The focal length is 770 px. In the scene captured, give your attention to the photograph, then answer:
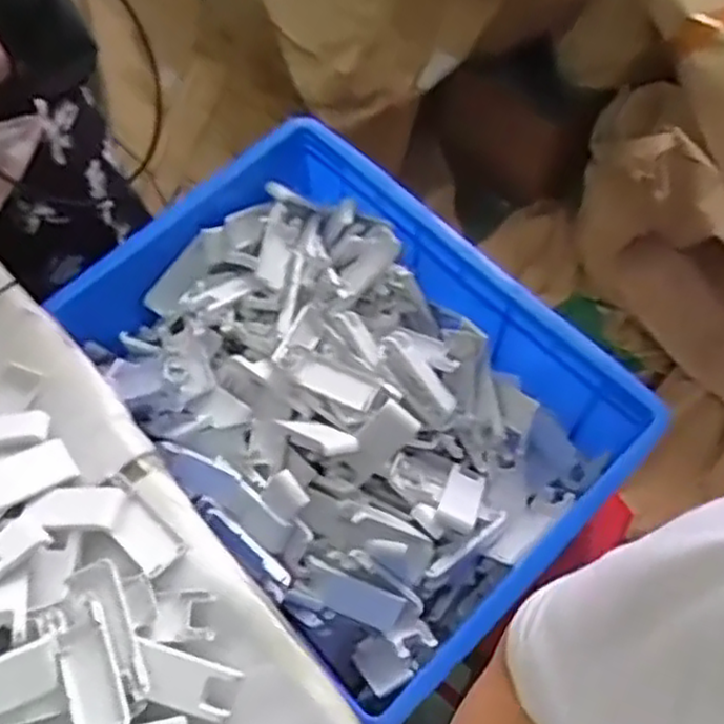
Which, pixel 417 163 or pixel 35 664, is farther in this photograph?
pixel 417 163

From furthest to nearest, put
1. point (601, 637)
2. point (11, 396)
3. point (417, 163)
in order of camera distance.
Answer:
point (417, 163) > point (11, 396) > point (601, 637)

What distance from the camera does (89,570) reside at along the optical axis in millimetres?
558

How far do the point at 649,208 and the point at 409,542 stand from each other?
740 mm

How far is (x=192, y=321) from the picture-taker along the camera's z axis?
0.807m

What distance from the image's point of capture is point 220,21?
4.420ft

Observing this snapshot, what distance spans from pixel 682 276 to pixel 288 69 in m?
0.737

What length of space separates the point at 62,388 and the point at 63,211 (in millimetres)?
229

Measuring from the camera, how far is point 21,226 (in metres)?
0.785

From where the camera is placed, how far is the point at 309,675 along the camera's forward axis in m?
0.575

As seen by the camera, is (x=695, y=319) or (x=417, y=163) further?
(x=417, y=163)

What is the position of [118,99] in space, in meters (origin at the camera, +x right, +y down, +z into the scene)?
(-0.518, -0.556, 1.655)

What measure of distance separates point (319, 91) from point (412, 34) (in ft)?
0.587

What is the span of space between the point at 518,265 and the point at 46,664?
3.757ft

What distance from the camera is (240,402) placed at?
2.504 ft

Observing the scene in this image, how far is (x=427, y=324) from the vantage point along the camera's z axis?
0.845m

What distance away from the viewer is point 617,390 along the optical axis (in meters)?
0.731

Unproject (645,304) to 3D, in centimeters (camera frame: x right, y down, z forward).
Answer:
(49.5, -10.0, 134.8)

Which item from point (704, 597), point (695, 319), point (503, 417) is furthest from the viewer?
point (695, 319)

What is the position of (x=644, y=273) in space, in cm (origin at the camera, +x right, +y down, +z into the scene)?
(47.5, -14.8, 130.1)

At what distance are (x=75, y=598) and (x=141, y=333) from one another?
37.4cm

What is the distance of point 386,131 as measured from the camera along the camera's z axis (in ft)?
5.045

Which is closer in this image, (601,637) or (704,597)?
(704,597)
